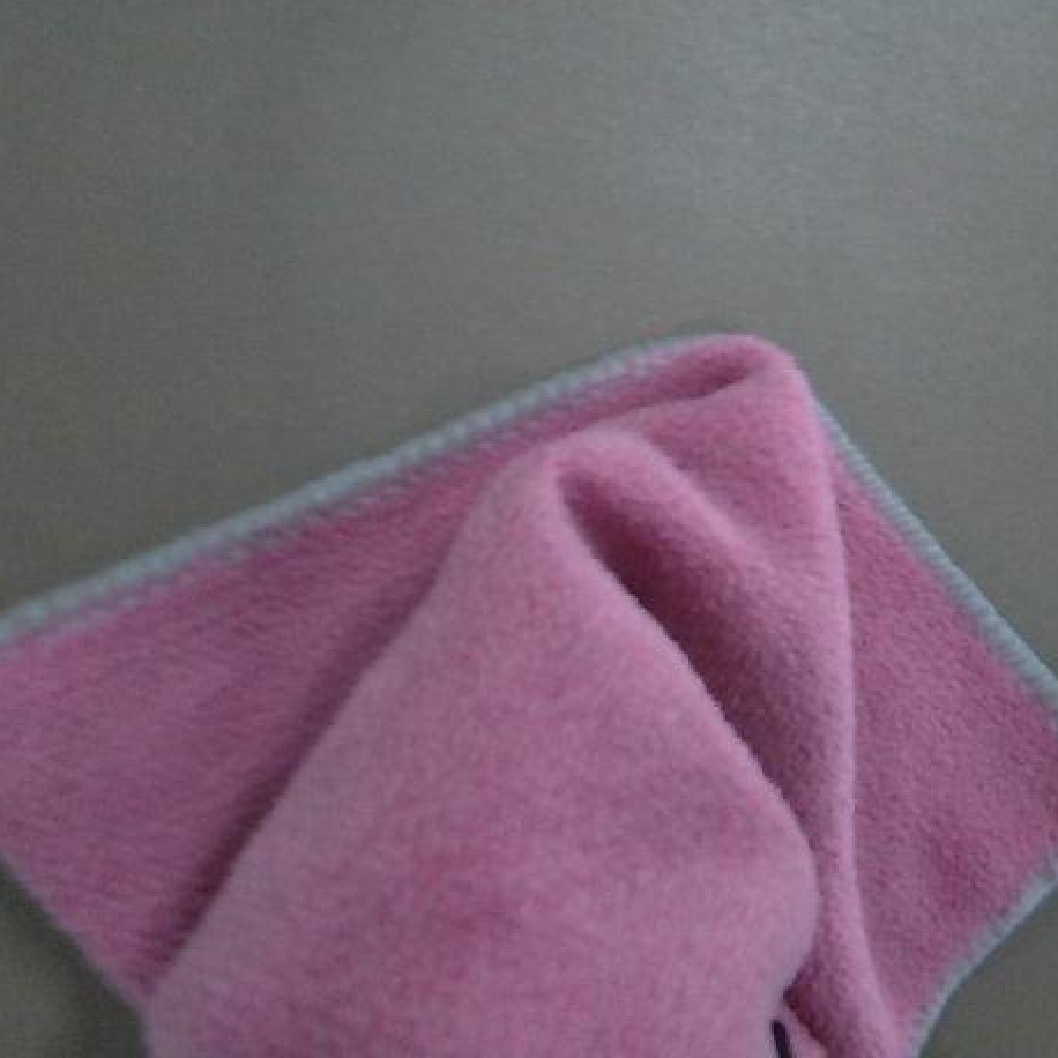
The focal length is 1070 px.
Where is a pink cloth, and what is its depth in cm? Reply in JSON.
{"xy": [597, 733], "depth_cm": 14.1}
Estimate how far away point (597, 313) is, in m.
0.177
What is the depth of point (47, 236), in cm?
15.5
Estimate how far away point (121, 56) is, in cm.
16.0
